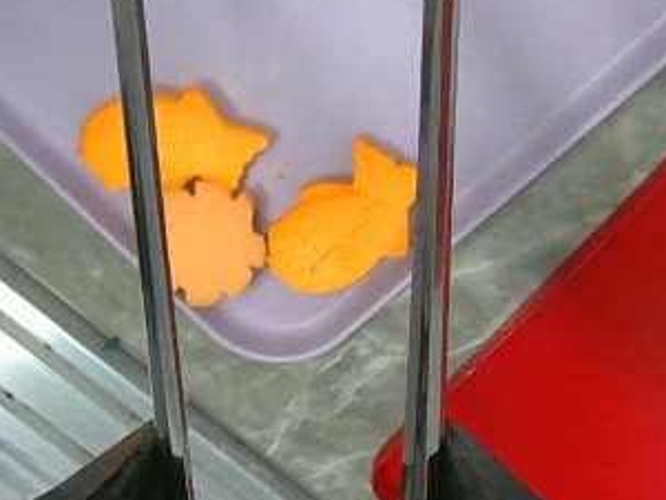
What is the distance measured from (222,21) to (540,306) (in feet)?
0.479

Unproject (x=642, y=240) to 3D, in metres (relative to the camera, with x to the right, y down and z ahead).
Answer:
(0.106, -0.003, 0.298)

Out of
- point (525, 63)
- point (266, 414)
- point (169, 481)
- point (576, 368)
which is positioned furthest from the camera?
point (266, 414)

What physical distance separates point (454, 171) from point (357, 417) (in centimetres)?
10.4

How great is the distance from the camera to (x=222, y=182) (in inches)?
11.72

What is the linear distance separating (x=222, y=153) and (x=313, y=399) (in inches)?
4.04

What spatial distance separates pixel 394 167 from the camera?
0.952 feet

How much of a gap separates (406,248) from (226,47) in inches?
3.50

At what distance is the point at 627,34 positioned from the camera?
0.278 meters

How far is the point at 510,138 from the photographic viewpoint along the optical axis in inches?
11.48

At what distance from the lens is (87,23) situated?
11.65 inches

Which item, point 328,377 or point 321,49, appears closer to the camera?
point 321,49

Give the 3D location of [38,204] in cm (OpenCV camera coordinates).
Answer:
(-10.8, -1.6, 32.2)

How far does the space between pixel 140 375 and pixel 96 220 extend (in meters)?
0.069

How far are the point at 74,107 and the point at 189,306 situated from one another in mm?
79

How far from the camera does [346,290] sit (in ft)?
1.021

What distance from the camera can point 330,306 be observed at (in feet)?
1.034

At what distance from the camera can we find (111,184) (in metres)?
0.298

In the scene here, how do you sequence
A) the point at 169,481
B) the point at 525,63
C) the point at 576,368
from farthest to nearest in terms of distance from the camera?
the point at 576,368 > the point at 525,63 > the point at 169,481

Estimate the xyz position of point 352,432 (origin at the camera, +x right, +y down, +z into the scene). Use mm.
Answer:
(8, 72, 337)

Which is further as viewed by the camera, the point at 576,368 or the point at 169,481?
the point at 576,368

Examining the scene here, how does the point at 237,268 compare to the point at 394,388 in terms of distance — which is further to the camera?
the point at 394,388

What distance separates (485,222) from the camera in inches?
12.01
